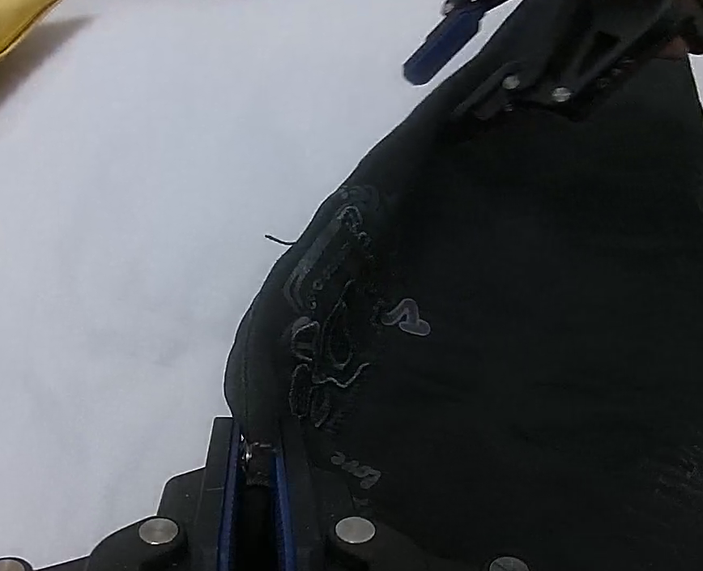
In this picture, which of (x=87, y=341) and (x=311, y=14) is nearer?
(x=87, y=341)

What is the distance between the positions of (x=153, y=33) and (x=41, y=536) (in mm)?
310

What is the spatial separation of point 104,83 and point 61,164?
0.239 feet

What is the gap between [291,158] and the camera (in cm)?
22.9

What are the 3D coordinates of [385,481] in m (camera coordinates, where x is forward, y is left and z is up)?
(0.161, -0.013, -0.065)

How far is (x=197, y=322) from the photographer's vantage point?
181mm

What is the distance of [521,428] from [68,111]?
11.12 inches

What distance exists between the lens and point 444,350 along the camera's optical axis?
7.31 inches

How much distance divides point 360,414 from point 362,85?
0.591ft

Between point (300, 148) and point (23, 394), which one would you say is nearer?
point (23, 394)

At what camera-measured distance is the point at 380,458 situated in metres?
0.163

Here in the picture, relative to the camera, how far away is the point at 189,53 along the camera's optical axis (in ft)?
0.918

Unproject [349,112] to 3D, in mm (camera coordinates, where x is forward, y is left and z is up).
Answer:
(251, -1, 89)

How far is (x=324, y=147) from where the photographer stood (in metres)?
0.235

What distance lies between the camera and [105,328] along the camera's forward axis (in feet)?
0.580

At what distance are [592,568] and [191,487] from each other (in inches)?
5.90

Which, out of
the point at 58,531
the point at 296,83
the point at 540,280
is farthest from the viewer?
the point at 296,83

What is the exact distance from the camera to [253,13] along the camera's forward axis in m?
0.311

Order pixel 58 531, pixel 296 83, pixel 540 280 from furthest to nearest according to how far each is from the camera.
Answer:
pixel 296 83 > pixel 540 280 > pixel 58 531

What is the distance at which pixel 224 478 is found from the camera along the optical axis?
0.086m

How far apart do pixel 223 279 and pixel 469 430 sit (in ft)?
0.354

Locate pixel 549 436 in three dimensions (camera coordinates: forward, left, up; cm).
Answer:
(16.6, -7.3, -5.2)
